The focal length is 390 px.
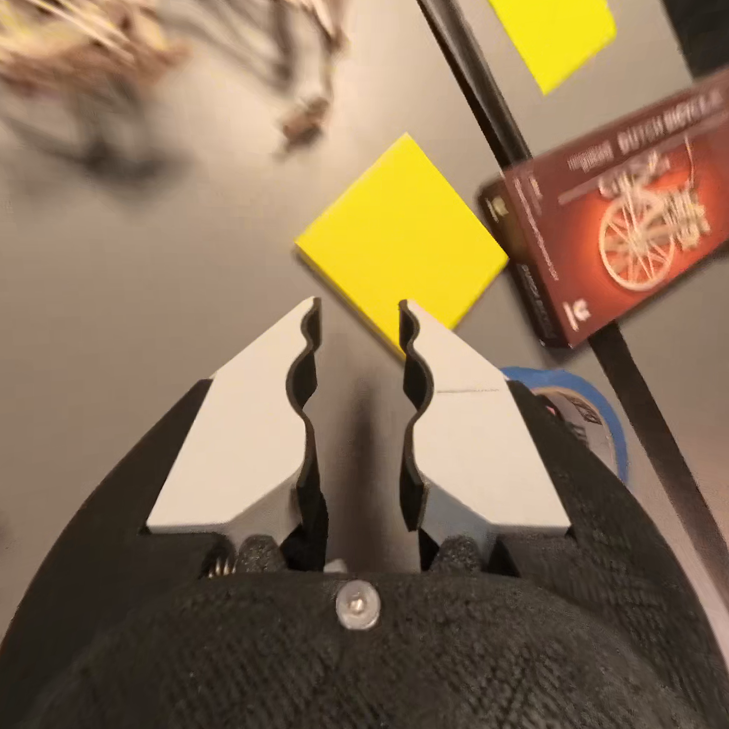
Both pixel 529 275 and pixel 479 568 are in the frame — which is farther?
pixel 529 275

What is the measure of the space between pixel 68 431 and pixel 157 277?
0.065 meters

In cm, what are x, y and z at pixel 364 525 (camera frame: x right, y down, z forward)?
(0.0, 7.2, 18.2)

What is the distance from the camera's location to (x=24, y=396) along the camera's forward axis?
0.453 feet

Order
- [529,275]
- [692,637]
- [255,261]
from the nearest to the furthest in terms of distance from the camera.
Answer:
1. [692,637]
2. [255,261]
3. [529,275]

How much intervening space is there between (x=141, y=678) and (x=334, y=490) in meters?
0.133

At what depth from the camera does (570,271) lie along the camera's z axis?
192 millimetres

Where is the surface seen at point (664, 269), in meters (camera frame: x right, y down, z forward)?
(0.169, -0.055, 0.215)

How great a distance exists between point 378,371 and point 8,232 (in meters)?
0.151

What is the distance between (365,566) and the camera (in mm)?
183

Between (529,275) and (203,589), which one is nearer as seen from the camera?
(203,589)

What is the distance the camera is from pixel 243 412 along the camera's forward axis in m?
0.086

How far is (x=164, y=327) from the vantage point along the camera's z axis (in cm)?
15.2

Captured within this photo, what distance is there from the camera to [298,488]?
0.237 ft

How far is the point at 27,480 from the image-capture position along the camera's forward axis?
0.140 meters

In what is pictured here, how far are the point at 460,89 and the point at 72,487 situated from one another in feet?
0.821

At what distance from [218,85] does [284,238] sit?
0.068 metres

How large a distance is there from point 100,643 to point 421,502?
0.051 metres

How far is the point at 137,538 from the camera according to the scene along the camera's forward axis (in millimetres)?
64

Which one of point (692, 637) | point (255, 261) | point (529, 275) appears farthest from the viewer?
point (529, 275)

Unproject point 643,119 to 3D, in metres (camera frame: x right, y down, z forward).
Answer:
(0.155, -0.137, 0.206)

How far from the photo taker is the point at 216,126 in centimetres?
15.3

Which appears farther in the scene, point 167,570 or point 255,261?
point 255,261
